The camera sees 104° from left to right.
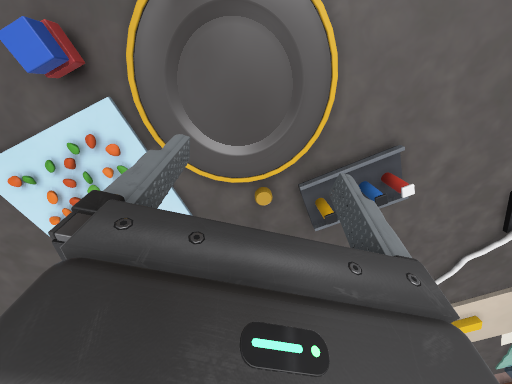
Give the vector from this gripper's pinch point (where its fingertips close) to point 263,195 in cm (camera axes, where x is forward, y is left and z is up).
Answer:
(25.0, -0.8, -2.6)

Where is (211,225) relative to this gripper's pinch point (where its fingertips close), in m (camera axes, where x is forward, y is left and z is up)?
(-0.087, 0.021, -0.030)

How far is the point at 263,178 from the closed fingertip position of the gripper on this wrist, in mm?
231

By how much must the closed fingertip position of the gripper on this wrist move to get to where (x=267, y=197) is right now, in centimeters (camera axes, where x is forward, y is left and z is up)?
(25.2, -1.7, -3.0)

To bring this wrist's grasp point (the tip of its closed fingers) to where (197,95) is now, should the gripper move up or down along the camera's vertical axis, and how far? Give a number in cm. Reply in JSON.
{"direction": "up", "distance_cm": 13.7}

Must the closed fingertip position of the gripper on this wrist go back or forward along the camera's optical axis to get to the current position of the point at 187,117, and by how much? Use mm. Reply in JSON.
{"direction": "forward", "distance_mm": 187}

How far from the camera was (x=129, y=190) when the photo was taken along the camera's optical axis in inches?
3.34

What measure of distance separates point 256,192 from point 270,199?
0.103 feet

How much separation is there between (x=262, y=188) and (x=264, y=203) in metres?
0.031

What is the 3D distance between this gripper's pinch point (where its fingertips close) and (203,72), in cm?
24.6

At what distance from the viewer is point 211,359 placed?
0.124ft

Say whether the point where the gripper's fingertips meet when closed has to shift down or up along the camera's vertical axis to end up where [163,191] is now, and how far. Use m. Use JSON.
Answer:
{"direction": "down", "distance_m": 0.019}

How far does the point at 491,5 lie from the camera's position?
29.6 centimetres

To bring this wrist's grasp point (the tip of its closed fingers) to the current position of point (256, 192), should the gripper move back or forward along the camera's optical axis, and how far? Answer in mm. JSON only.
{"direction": "forward", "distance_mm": 255}

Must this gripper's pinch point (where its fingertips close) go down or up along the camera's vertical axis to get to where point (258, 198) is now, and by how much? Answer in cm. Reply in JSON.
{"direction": "down", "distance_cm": 3.2}

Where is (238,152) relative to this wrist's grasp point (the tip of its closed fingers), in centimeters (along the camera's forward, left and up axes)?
(21.4, 3.8, 5.3)

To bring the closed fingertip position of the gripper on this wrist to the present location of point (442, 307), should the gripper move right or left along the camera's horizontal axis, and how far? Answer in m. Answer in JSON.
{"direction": "right", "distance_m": 0.049}

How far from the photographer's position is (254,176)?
38.1 centimetres

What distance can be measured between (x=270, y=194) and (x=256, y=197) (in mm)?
29

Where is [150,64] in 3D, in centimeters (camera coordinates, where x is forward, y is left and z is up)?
(29.6, 15.5, 18.7)
